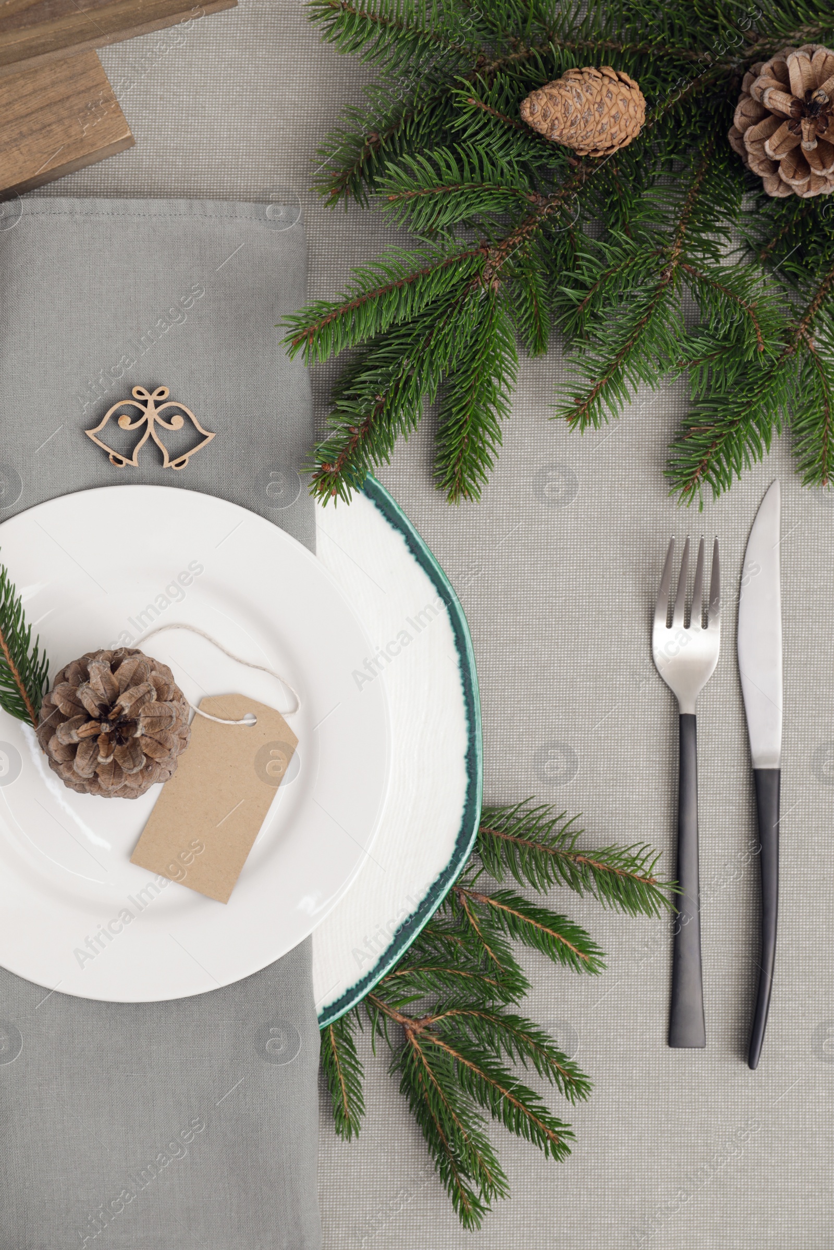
<question>width of the kraft paper gift tag (cm)? Digits only.</question>
<answer>3.9</answer>
<question>how far the table knife seen at column 763, row 724 from the white string seen at column 237, row 660
[cm] Digits only.</question>
<answer>21.7</answer>
<question>Compute the depth of the white string in camera coordinates. [cm] Digits only.</question>
<answer>37.9</answer>
<question>The table knife — how long is it (cm)? Digits only.</question>
<answer>24.0</answer>
